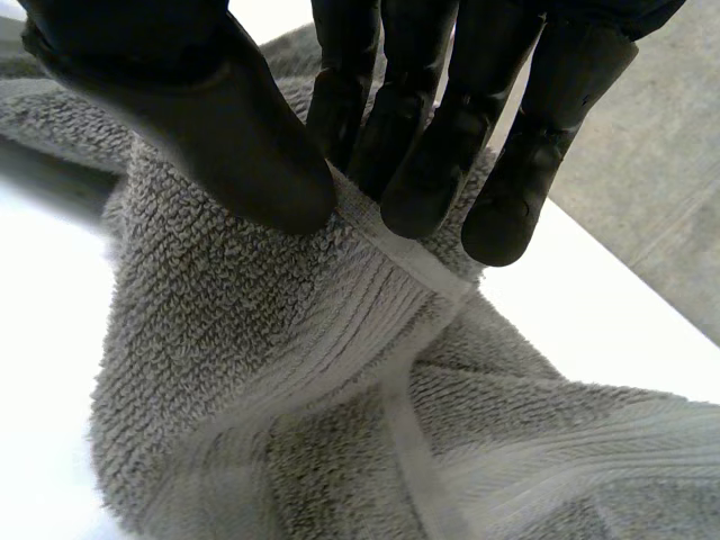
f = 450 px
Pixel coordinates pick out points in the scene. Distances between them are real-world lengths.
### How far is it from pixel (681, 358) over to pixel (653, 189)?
Best guess: 27.7 cm.

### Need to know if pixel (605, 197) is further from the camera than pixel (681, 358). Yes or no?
yes

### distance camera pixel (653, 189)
Maybe 62.2 cm.

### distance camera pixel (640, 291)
About 56.3 cm from the camera.

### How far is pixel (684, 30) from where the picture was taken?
It's about 60.3 cm away.

